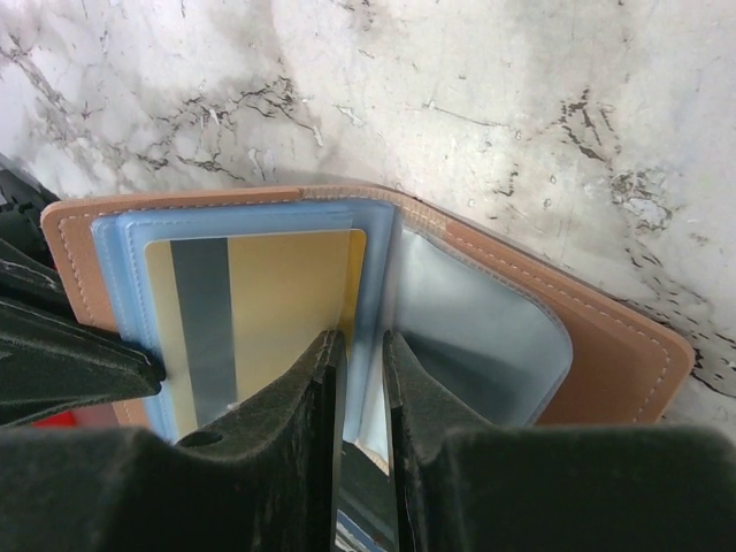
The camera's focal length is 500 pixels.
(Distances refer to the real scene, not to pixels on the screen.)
**Question:** Length of the straight line joining the spot at <383, 296> and the spot at <16, 119>? A rough figure will do.
**Answer:** 35 cm

**Question:** Need depth of the spot at <383, 296> from the camera. A rough figure will do.
**Answer:** 14 cm

**Question:** The spot at <104, 37> is how far from the camera? A rough figure will do.
**Answer:** 22 cm

**Question:** How far away does the spot at <430, 151> sit from the point where this was shot? A rough figure will do.
**Answer:** 12 cm

**Question:** The spot at <275, 224> is how far from the camera? A rough figure will do.
**Answer:** 13 cm

**Question:** How far is the spot at <414, 224> from me, looking through this camera? A rough figure will do.
**Answer:** 13 cm

**Question:** Tell me the distance between the spot at <430, 151> and the spot at <104, 37>. A rough figure will do.
**Answer:** 18 cm

**Question:** Which one is closer to the lens, the spot at <16, 119> or the spot at <627, 254>, in this image?
**Answer:** The spot at <627, 254>

